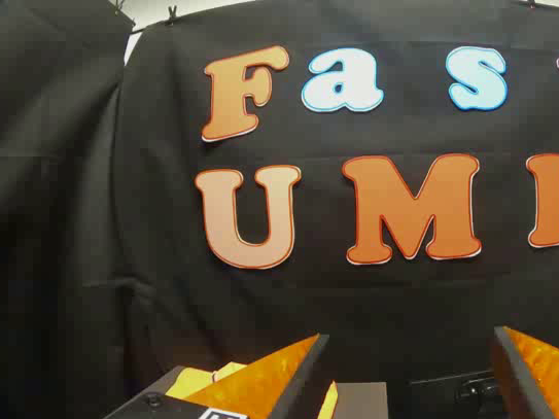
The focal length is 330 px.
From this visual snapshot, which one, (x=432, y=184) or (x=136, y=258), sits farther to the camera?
(x=136, y=258)

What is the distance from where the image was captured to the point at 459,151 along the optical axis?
0.827 meters

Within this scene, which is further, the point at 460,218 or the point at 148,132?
the point at 148,132

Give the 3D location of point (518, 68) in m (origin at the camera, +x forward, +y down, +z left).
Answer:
(0.782, -0.550, -0.734)

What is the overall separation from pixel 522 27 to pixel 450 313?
1.186m

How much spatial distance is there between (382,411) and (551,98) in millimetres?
1129

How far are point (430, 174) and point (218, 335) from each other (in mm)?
886

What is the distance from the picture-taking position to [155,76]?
111.4cm

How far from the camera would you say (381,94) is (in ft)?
2.944

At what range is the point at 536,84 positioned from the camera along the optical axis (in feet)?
2.506

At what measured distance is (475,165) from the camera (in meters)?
0.812

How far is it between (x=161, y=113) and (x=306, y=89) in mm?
535

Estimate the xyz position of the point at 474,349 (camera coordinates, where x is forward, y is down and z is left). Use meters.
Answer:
(0.803, 0.513, -0.544)

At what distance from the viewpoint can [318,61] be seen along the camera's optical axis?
95.8 cm

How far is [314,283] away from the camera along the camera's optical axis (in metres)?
0.929

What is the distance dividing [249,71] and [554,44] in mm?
1106

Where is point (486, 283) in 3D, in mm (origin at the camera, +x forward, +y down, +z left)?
(803, 262, -579)

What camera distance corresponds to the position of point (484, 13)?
81.8 centimetres

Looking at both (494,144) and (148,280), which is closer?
(494,144)

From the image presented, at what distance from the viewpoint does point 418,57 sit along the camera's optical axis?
2.867 ft

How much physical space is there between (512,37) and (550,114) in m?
0.363
